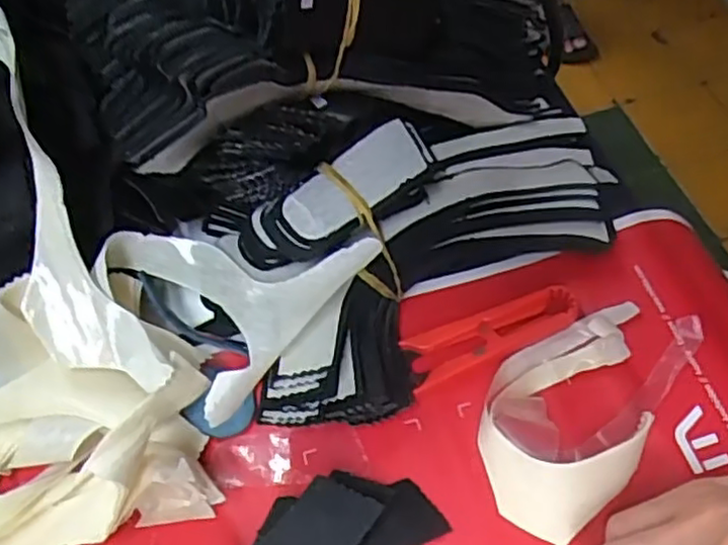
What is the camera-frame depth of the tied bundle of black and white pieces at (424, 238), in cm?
32.2
